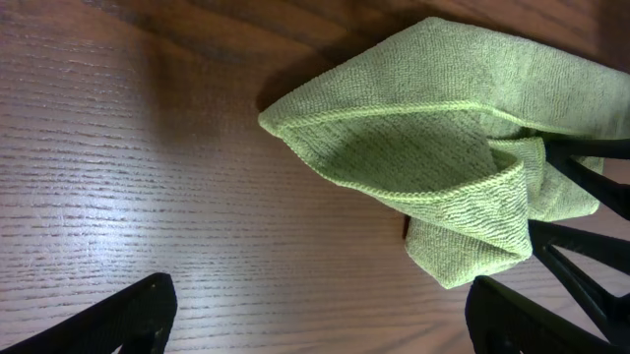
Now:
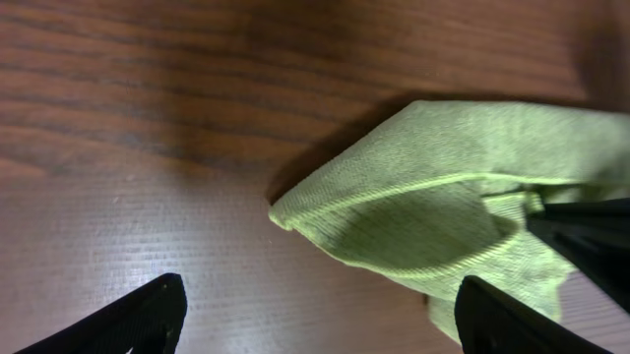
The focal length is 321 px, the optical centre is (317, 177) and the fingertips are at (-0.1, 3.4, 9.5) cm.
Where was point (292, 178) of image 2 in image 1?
[286, 84]
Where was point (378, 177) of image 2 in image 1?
[383, 92]
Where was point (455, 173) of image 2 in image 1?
[462, 100]
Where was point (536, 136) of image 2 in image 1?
[542, 79]
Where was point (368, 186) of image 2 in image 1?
[371, 99]
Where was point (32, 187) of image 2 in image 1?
out of view
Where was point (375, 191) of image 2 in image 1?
[378, 106]
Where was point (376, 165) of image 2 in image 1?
[382, 79]
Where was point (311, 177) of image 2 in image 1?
[310, 83]
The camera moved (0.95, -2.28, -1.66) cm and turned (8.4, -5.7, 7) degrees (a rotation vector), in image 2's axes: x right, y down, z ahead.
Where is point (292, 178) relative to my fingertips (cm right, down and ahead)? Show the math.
Match in image 1: (286, 84)
Lens distortion: small
Corrected for the turn = (286, 84) rotated by (-8.4, 5.7, -7) degrees = (311, 136)
Shift in y = 136 - 178 = -42 px
Pixels from centre = 136 - 177 = -41 px
Depth = (focal length * move down - pixels from centre * move ahead) / shift = (321 * (-2.28) - (-41) * (-1.66)) / (-42) = (-731.88 - 68.06) / (-42) = -799.94 / (-42) = 19.0 cm
Right of the camera = (x - centre x) * depth / focal length = (292 - 317) * 19.0 / 321 = -1.5 cm
Down from the camera = (y - centre y) * depth / focal length = (178 - 177) * 19.0 / 321 = 0.1 cm
Offset = (right, down, depth) - fingertips = (-1.5, 0.1, 19.0) - (-0.1, 3.4, 9.5) = (-1.4, -3.3, 9.5) cm
Between the fingers? no
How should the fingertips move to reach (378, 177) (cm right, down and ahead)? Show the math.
Match in image 1: (383, 92)
Lens distortion: small
Corrected for the turn = (383, 92) rotated by (-8.4, 5.7, -7) degrees = (407, 130)
Shift in y = 130 - 177 = -47 px
Pixels from centre = 130 - 177 = -47 px
Depth = (focal length * move down - pixels from centre * move ahead) / shift = (321 * (-2.28) - (-47) * (-1.66)) / (-47) = (-731.88 - 78.02) / (-47) = -809.9 / (-47) = 17.2 cm
Right of the camera = (x - centre x) * depth / focal length = (378 - 317) * 17.2 / 321 = 3.3 cm
Down from the camera = (y - centre y) * depth / focal length = (177 - 177) * 17.2 / 321 = 0.0 cm
Offset = (right, down, depth) - fingertips = (3.3, 0.0, 17.2) - (-0.1, 3.4, 9.5) = (3.4, -3.4, 7.7) cm
Between the fingers? no
